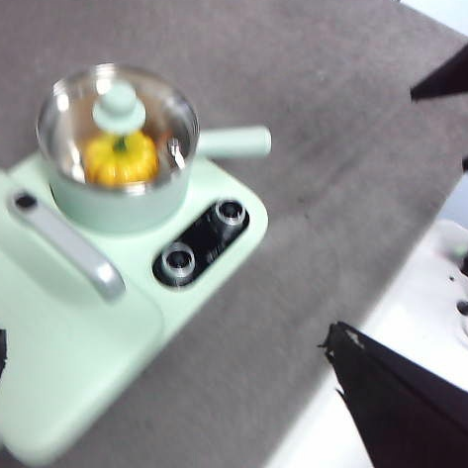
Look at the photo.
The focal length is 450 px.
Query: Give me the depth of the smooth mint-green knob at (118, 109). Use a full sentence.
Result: The smooth mint-green knob at (118, 109) has a depth from the camera of 40.3 centimetres.
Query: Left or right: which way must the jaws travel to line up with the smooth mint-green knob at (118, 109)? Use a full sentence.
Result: The smooth mint-green knob at (118, 109) lies to the gripper's left.
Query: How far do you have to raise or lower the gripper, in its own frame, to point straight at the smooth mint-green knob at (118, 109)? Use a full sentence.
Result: The vertical component of the smooth mint-green knob at (118, 109)'s offset from the gripper axis, in the wrist image, is 3.2 centimetres up.
